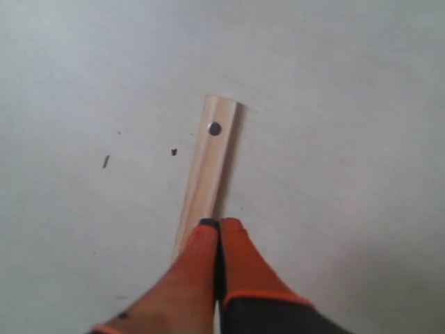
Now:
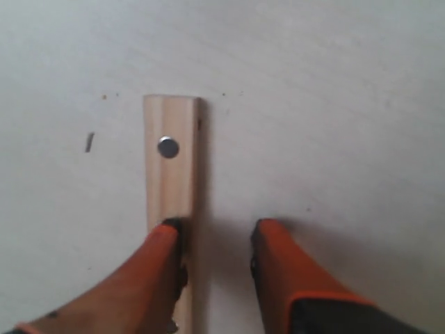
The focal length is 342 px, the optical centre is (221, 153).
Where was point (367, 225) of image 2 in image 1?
[270, 214]
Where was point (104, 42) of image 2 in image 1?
[122, 103]
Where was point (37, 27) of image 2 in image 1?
[84, 93]
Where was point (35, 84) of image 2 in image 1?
[77, 125]
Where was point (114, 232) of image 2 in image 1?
[115, 220]
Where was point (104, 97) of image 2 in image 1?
[119, 133]
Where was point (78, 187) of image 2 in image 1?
[95, 189]
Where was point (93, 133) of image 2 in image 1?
[109, 155]
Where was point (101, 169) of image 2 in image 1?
[111, 178]
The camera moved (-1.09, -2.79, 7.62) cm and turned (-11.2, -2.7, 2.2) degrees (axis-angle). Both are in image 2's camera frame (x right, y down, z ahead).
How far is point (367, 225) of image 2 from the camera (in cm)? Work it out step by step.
Match in image 1: (270, 214)
Lens distortion: small
Without the rotation = (270, 214) rotated by (11.2, 2.7, -2.2) degrees = (287, 145)
Disparity in x = 287 - 367 = -80 px
Pixels from centre = 287 - 221 = 66 px
Depth = (focal length · move right - pixels from centre · move ahead) / disparity = (342 · (-1.09) - 66 · 7.62) / (-80) = (-372.78 - 502.92) / (-80) = -875.7 / (-80) = 10.9 cm
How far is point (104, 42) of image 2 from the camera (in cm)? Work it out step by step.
Match in image 1: (122, 103)
Lens distortion: small
Without the rotation = (122, 103) rotated by (11.2, 2.7, -2.2) degrees = (132, 37)
Disparity in x = 132 - 104 = 28 px
Pixels from centre = 132 - 221 = -89 px
Depth = (focal length · move right - pixels from centre · move ahead) / disparity = (342 · (-1.09) - (-89) · 7.62) / 28 = (-372.78 - (-678.18)) / 28 = 305.4 / 28 = 10.9 cm
